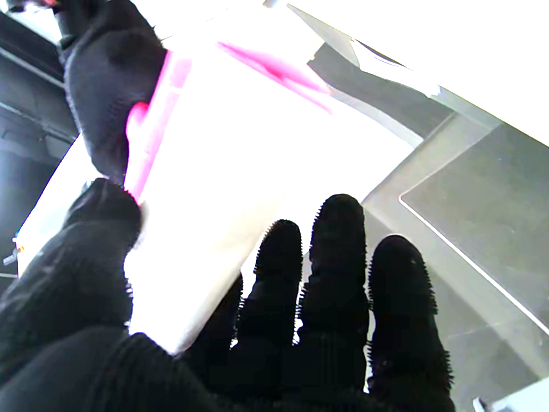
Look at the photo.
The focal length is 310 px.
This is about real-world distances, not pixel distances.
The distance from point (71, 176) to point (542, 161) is 118.6cm.
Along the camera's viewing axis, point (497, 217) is 46.0cm out.
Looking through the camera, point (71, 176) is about 100.2cm away.
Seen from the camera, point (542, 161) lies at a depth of 46.2cm.
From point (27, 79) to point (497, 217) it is 618.6cm.
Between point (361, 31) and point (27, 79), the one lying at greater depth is point (27, 79).
